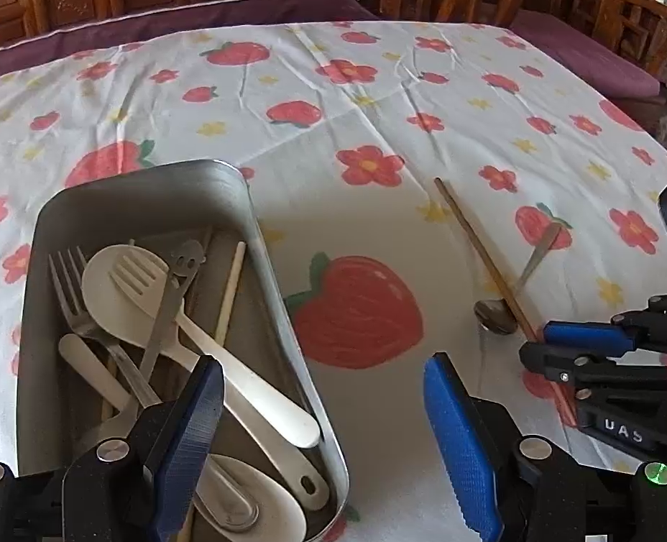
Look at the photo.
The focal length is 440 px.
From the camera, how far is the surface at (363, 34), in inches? 21.8 in
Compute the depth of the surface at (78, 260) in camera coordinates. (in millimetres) 239 mm
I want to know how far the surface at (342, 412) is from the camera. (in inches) 8.3 in
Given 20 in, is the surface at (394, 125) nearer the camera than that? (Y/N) Y
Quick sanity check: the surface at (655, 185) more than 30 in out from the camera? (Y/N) N
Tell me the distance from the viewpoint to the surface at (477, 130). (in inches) 15.7 in
